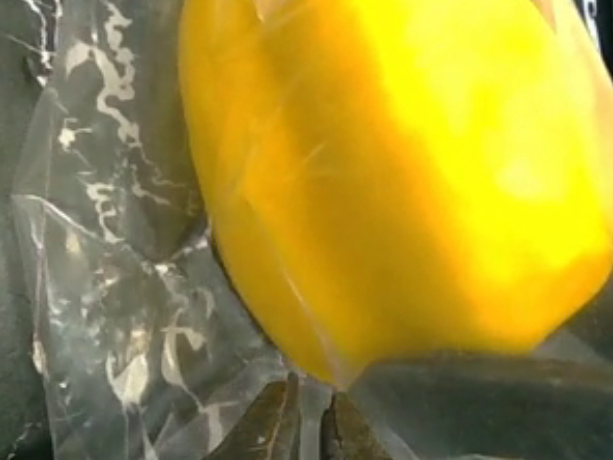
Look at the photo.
Roughly how far is point x=206, y=98 from point x=574, y=251 in the actual scene? [cm] Reply in plain English.
Answer: About 7.0 cm, straight-line.
Any idea how far point x=214, y=224 is from point x=452, y=44? [cm] Reply in plain English.
Answer: Around 5.3 cm, point to point.
I want to know how far point x=102, y=189 is from point x=545, y=427. [cm] Reply in plain English.
Answer: About 8.8 cm.
If you measured from the camera, would point x=102, y=189 or point x=545, y=427 be closer? Reply in plain English.
Answer: Closer: point x=545, y=427
I want to know how far point x=206, y=98 is from the camera. [cm] Reply in plain English.
Answer: Looks like 14.9 cm.
